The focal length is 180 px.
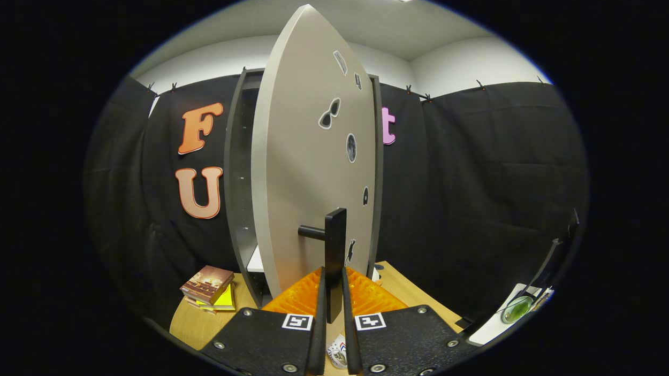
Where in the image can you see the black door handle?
(335,253)

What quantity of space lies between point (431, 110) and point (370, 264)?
4.326 ft

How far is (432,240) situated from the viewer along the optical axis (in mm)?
1096

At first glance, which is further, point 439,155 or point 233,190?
point 439,155

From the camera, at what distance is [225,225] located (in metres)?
0.763

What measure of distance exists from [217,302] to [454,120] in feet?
5.614

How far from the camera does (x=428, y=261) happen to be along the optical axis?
1.091 meters

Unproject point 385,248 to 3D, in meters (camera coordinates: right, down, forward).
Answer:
(0.350, 0.476, 1.098)

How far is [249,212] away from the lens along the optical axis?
50.3cm

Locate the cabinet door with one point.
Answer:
(304, 173)

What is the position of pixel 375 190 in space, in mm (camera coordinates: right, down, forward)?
(105, 7, 436)

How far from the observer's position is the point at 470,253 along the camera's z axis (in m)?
0.787

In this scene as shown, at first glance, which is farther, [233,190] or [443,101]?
[443,101]

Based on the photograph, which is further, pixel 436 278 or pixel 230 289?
pixel 436 278

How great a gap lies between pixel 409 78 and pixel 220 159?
1791 millimetres

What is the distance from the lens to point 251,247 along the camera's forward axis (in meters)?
0.467

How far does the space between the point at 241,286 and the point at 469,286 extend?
1.361 meters

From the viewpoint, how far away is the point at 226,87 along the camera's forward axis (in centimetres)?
72.3

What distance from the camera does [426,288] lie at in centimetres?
103.8
